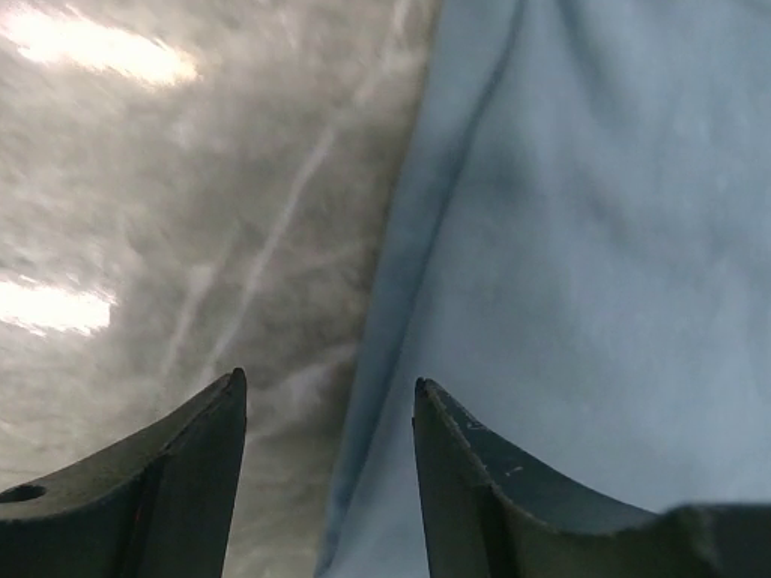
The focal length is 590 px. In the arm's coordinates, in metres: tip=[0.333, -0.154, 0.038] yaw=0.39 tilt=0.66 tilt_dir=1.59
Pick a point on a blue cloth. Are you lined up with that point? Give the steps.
Blue cloth: at (606, 266)
Spot straight below the gripper: (309, 356)
Error right in the picture ≈ 0.093 m
Error up in the picture ≈ 0.026 m
Picture right, in the arm's axes = (cos(yaw), sin(yaw)) = (cos(0.39), sin(0.39)) = (0.925, 0.380)
Picture up, in the arm's axes = (-sin(yaw), cos(yaw)) = (-0.380, 0.925)
Move = error right × picture right + error up × picture up = 0.093 × (0.925, 0.380) + 0.026 × (-0.380, 0.925) = (0.076, 0.059) m
Target = tip + move = (0.333, -0.154) + (0.076, 0.059) = (0.409, -0.095) m
Distance to move = √(0.076² + 0.059²) = 0.096 m
Lined up (within 0.02 m)? 0.096 ≥ 0.02, so no
